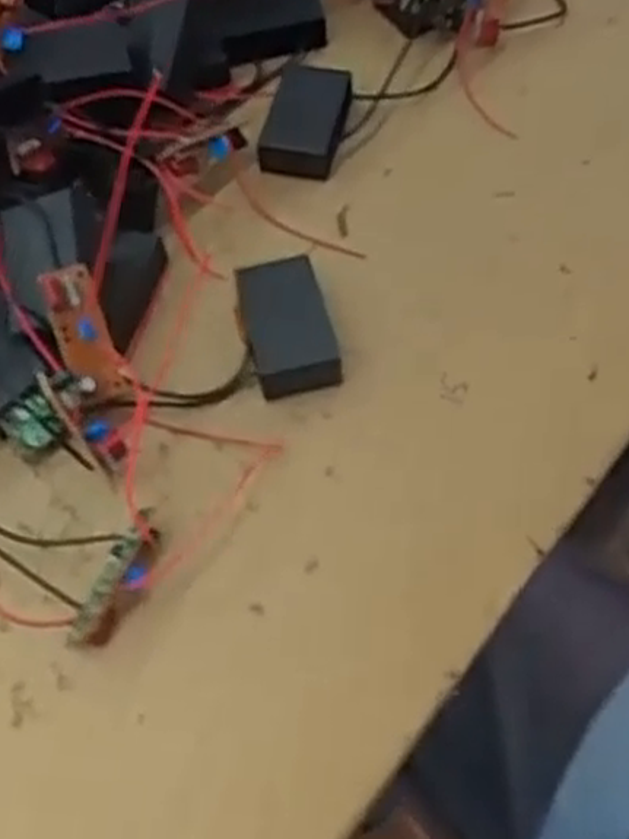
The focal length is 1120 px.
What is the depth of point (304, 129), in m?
0.442
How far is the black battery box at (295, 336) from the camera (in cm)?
39.8
